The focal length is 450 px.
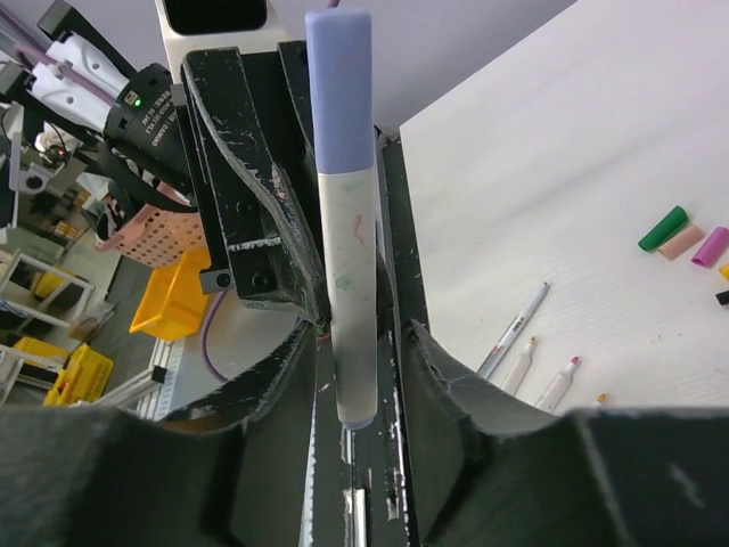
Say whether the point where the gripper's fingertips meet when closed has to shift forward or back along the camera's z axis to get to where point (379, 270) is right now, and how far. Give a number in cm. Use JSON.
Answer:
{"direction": "back", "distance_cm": 3.1}

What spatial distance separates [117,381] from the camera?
295.6 centimetres

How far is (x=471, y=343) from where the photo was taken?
431 millimetres

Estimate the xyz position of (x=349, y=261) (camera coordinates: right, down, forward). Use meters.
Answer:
(-0.004, -0.003, 0.107)

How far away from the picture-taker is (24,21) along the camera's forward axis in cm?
60.9

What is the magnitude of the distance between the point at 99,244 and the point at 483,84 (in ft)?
2.528

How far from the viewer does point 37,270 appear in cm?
407.8

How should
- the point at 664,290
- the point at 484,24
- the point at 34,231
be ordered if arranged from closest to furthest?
the point at 664,290 → the point at 484,24 → the point at 34,231

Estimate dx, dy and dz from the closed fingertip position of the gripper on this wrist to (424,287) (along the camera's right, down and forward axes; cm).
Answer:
(7.0, -0.2, 35.8)

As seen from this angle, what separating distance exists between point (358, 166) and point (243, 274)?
0.323 ft

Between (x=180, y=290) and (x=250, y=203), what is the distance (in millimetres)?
681

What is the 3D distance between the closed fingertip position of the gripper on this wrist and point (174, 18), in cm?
14.3

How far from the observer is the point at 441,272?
0.501m

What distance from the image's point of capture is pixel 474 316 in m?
0.444

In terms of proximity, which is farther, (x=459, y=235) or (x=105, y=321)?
(x=105, y=321)

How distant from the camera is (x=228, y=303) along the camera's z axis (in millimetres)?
794

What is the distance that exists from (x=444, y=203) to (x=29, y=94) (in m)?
0.425

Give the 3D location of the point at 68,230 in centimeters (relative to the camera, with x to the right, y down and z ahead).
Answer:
(-317.2, -47.4, 472.9)

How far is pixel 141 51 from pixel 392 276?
529 mm

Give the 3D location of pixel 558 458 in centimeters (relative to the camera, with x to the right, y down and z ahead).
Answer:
(1.5, 1.4, 3.3)

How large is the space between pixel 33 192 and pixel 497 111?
30.84 inches

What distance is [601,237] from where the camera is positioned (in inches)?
15.52

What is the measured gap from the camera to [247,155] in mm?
150

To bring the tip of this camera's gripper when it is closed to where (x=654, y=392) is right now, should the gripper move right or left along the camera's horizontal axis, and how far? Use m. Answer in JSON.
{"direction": "right", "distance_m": 0.208}

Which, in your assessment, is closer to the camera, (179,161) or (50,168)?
(179,161)

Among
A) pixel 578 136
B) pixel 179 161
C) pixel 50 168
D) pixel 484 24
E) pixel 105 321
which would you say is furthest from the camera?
pixel 105 321

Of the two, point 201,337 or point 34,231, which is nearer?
point 201,337
